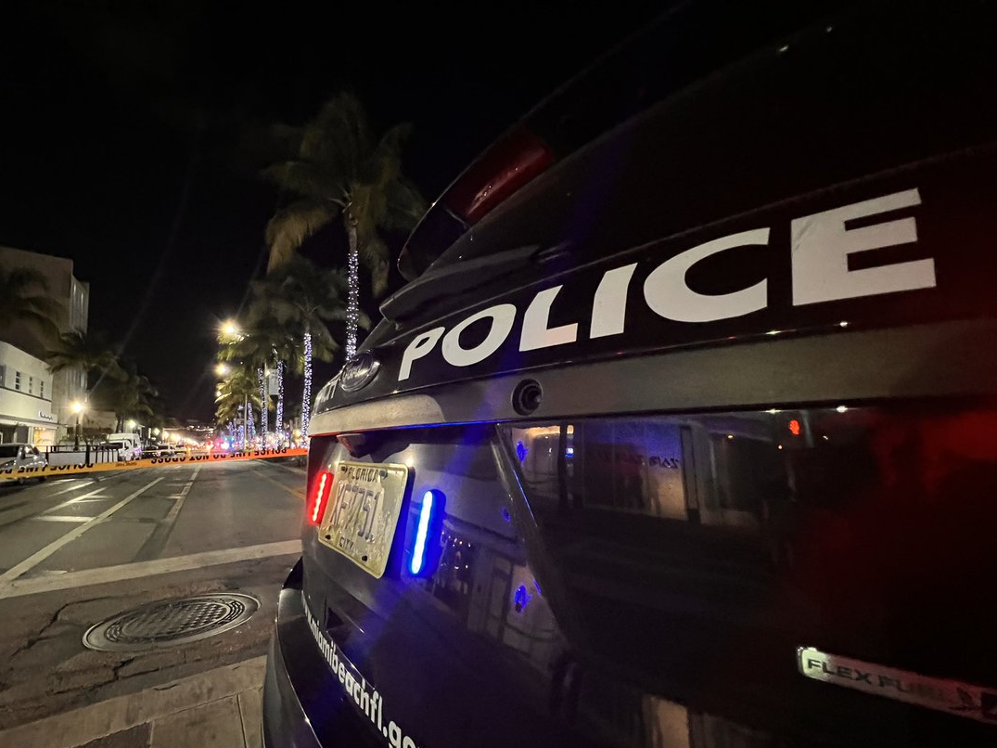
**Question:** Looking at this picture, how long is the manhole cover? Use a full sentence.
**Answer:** Measured along its longest side, the manhole cover is about 60.2 centimetres.

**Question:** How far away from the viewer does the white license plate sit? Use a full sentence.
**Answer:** Seen from the camera, the white license plate lies at a depth of 90.7 centimetres.

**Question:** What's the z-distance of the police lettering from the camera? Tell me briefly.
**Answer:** The police lettering is at a depth of 64.7 centimetres.

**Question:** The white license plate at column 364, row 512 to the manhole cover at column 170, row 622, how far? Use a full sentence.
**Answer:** The distance from the white license plate at column 364, row 512 to the manhole cover at column 170, row 622 is 137.1 centimetres.

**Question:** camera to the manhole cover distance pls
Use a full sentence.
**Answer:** The distance from the camera to the manhole cover is 189.4 centimetres.

